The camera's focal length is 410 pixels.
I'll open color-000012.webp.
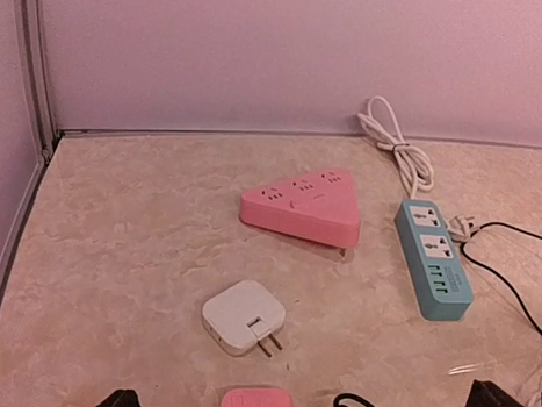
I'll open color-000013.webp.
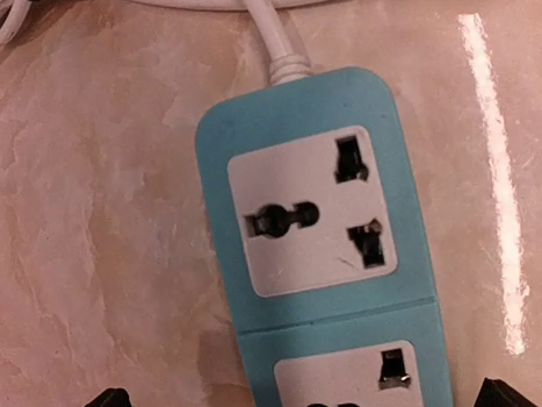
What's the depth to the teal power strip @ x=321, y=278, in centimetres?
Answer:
9.1 cm
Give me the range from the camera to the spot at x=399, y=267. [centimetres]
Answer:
8.6 cm
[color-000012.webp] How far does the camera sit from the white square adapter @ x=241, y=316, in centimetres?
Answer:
34.8 cm
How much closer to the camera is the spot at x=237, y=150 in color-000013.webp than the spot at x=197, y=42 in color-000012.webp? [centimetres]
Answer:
44.3 cm
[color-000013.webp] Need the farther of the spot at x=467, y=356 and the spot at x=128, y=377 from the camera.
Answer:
the spot at x=128, y=377
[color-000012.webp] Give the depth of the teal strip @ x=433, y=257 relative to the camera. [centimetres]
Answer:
41.1 cm
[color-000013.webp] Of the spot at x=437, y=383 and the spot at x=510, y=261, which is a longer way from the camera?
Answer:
the spot at x=510, y=261
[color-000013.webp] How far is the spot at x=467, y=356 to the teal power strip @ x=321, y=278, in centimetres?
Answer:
6.0 cm
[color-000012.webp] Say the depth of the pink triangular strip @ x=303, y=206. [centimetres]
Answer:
43.3 cm
